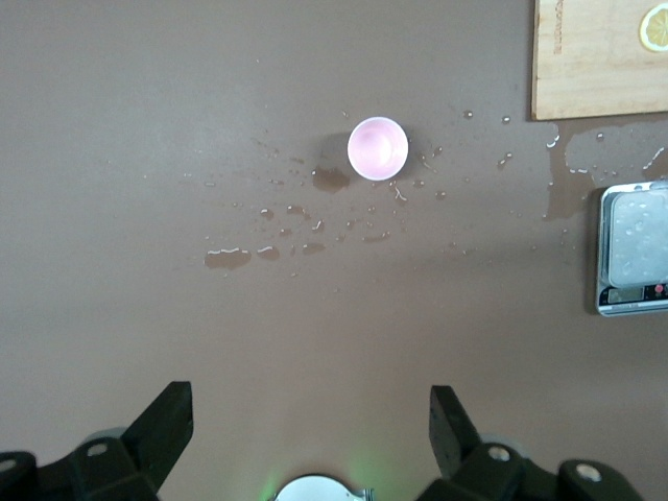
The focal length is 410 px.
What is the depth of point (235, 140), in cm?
58.7
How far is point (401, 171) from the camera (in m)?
0.600
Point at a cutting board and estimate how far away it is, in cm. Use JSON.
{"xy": [595, 70], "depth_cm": 55.5}
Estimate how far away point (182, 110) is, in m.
0.576
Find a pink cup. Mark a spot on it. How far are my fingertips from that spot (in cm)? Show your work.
Where the fingertips would meet: at (311, 407), depth ≈ 16.4 cm
Pink cup: at (377, 143), depth ≈ 57.5 cm
Forward = object depth - fingertip depth = 57.5 - 16.4 = 41.1 cm
Right of the fingertips ≈ 6.7 cm
Down from the fingertips ≈ -22.1 cm
Total distance = √(forward² + right² + down²) = √(41.1² + 6.7² + (-22.1)²) = 47.1 cm
